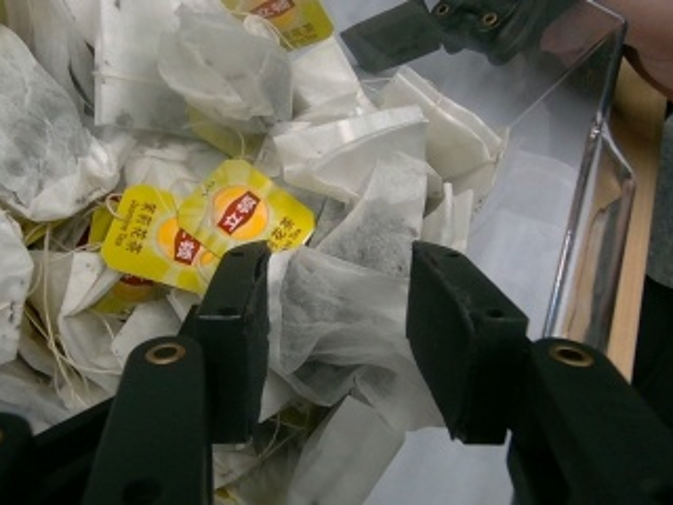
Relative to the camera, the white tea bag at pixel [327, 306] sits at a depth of 10 cm.
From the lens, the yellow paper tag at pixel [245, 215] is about 12 cm away.
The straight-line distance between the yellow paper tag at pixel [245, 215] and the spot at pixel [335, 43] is 7 cm.
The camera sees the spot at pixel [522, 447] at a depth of 7 cm.
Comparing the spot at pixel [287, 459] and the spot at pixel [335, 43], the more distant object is the spot at pixel [335, 43].
